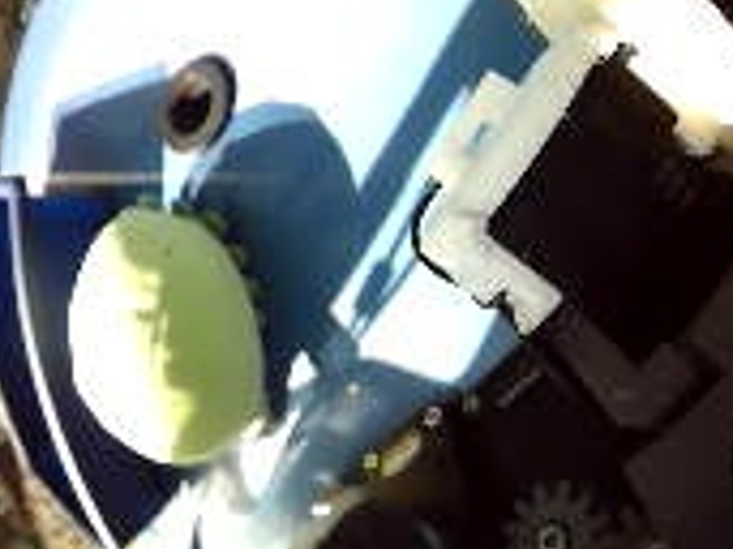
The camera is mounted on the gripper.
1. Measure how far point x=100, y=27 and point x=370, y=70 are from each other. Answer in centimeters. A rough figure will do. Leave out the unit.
33
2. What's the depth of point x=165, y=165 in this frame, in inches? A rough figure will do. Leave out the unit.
8
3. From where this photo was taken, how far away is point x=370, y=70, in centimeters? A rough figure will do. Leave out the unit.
16
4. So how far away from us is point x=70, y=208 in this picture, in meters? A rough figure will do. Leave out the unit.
0.19
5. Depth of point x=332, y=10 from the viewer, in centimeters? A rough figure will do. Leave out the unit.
15
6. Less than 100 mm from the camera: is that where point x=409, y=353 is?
no
